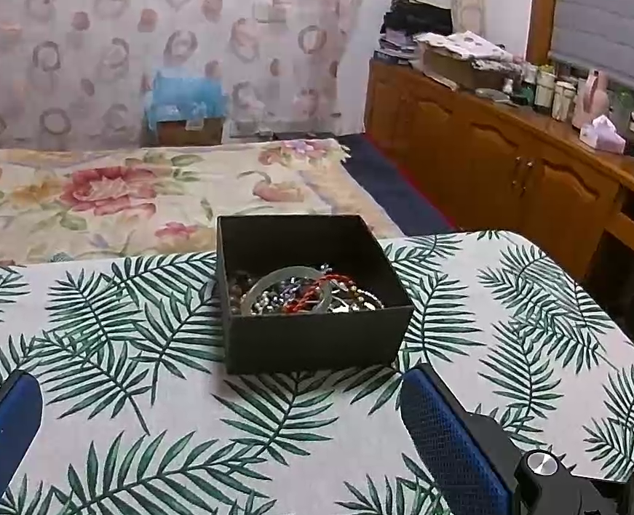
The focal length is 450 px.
camera-to-wooden cabinet at 536,180 distance (inches):
55.9
the floral cover at 121,195 distance from viewpoint (inches):
42.9
the black open box at 314,329 vs point 277,108 farther:
point 277,108
measured depth of point 308,59 (inches):
81.9
